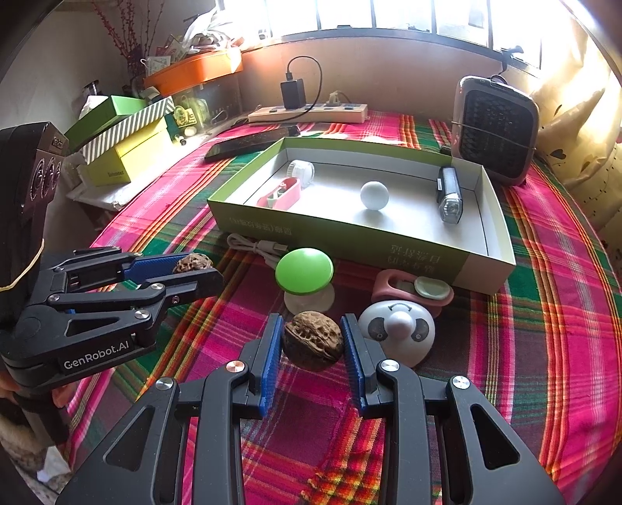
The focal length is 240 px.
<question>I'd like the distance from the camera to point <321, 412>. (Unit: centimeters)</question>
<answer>10.9 centimeters</answer>
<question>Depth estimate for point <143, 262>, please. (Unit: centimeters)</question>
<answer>13.3 centimeters</answer>
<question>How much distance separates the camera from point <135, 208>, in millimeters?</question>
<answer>292 millimeters</answer>
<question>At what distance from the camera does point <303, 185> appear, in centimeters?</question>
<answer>23.8 centimeters</answer>
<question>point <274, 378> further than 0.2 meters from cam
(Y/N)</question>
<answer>N</answer>
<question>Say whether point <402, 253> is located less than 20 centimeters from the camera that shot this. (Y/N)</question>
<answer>Y</answer>
